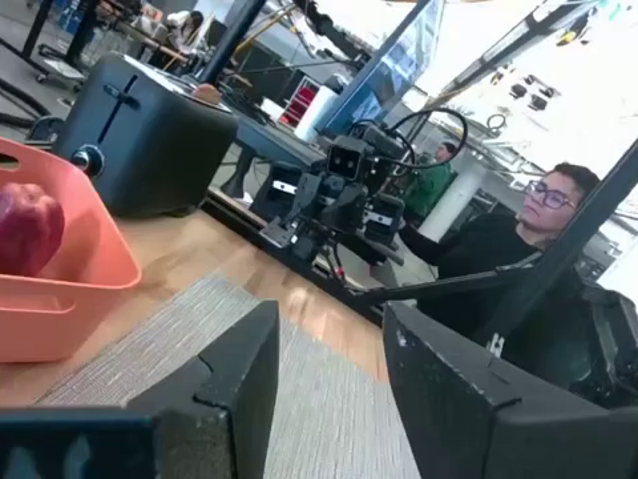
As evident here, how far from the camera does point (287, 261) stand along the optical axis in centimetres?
79.0

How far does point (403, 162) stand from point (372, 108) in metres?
0.688

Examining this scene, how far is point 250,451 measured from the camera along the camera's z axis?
71 mm

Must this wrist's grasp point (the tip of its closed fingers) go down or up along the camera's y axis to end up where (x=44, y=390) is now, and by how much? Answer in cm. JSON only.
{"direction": "down", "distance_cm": 7.8}

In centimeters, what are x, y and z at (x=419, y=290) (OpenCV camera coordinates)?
(19.0, 9.8, 83.5)

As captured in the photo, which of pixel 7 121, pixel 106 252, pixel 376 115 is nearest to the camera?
pixel 106 252

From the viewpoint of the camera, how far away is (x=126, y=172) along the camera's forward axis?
51.0cm

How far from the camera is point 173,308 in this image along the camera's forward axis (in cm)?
43.9

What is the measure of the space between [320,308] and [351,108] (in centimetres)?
68.2

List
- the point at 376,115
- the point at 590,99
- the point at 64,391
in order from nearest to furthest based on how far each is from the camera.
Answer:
the point at 64,391
the point at 376,115
the point at 590,99

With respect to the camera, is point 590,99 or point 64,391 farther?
point 590,99

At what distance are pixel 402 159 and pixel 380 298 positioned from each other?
11.29 inches

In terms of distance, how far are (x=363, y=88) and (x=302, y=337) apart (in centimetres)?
80.4

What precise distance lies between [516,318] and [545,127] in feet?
13.156

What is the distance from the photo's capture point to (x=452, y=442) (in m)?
0.071

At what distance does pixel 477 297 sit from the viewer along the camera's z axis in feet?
2.766

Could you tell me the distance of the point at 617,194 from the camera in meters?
0.720

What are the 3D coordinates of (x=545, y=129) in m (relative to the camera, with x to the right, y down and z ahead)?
(2.136, -1.037, 4.191)

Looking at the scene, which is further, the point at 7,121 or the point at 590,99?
the point at 590,99

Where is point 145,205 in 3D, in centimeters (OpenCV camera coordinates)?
(-23.7, -4.6, 57.5)

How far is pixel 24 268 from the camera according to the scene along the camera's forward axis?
31.1cm

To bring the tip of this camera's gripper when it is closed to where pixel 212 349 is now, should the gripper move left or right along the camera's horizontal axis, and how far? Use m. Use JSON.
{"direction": "left", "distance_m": 0.023}

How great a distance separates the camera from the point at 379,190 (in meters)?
0.630

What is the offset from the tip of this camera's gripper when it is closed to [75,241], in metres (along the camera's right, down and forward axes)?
(-0.218, -0.018, 0.254)

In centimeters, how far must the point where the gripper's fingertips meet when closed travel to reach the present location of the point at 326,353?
46.9

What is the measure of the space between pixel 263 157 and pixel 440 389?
105.3 cm
